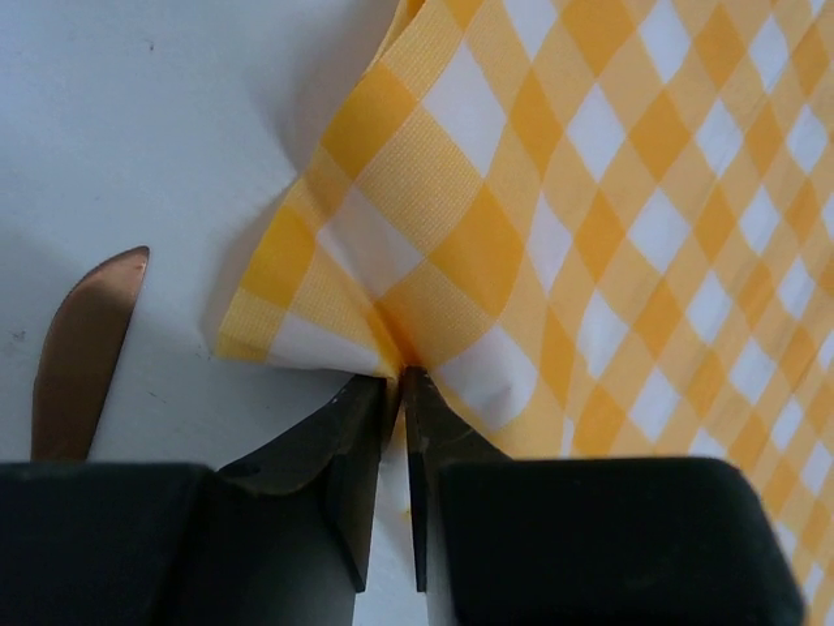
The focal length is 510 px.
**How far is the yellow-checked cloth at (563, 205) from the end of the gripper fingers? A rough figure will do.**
It's 8 cm.

